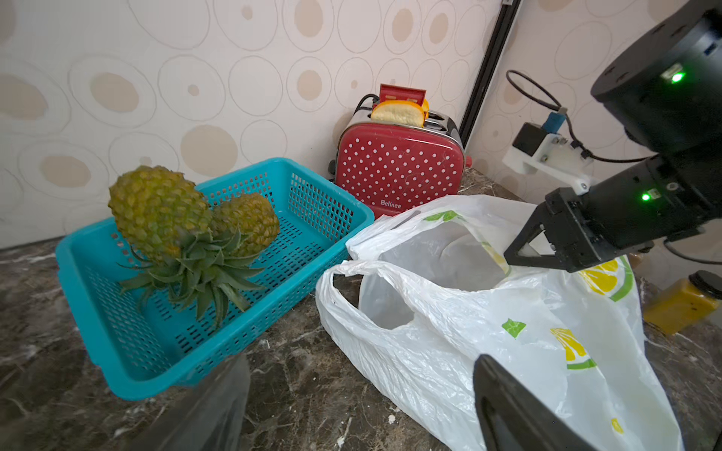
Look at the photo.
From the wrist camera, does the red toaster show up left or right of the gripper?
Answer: Right
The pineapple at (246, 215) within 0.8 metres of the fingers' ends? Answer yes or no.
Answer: Yes
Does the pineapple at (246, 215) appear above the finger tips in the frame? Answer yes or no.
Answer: Yes
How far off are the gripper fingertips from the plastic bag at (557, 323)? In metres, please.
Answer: ~0.297 metres
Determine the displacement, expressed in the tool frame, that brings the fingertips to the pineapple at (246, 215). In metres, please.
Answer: 0.176 metres left / 0.079 metres down / 0.303 metres forward
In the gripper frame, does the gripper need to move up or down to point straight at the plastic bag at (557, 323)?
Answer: Down
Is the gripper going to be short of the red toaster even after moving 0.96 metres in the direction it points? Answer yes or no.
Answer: No
